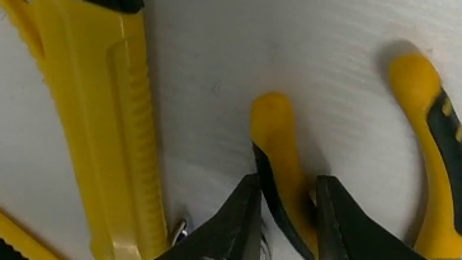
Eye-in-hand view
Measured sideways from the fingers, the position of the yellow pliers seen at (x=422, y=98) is 34 mm to the right.
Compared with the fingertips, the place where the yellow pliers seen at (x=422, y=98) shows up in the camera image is higher.
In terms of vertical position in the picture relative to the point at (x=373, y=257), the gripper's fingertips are further up.
